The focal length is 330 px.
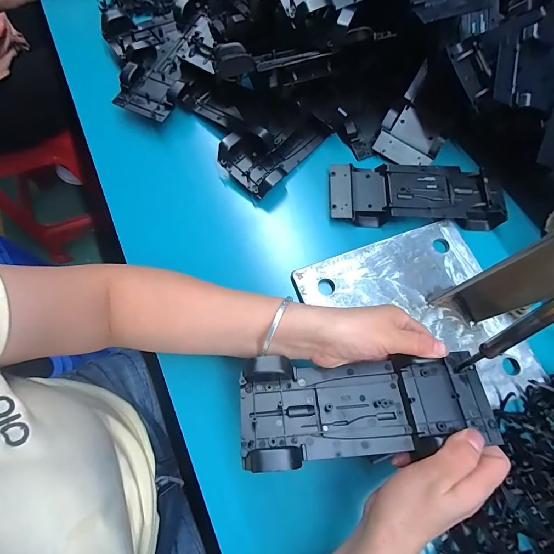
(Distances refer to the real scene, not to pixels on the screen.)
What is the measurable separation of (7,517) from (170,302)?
157 mm

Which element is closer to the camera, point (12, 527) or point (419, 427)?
point (12, 527)

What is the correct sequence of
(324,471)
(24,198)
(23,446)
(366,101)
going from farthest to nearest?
(24,198) > (366,101) > (324,471) > (23,446)

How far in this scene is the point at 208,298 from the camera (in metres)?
0.281

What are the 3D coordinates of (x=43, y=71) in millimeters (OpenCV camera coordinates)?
(-458, -403, 640)

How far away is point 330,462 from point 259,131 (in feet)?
1.148

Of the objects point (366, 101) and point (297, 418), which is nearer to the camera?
point (297, 418)

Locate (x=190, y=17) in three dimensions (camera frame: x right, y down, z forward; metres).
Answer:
(-0.116, -0.349, 0.440)

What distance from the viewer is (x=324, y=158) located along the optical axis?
1.316 ft

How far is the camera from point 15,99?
640mm

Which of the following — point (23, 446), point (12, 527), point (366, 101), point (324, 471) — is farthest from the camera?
point (366, 101)

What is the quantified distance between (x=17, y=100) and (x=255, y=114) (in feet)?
1.834

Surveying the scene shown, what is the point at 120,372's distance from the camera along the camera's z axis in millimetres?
483

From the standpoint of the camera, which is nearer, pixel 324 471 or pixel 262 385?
pixel 262 385

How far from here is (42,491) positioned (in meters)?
0.189

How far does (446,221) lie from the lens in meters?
0.374

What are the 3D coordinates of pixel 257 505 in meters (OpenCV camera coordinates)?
(-0.018, 0.214, 0.306)

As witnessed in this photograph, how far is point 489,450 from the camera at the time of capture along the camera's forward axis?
237 millimetres

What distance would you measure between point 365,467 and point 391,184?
29.6 centimetres

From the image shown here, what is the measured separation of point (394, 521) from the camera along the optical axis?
0.698 ft

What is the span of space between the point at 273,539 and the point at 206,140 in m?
0.426

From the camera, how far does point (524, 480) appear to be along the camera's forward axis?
0.884 ft

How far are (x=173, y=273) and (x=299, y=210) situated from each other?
16.8cm
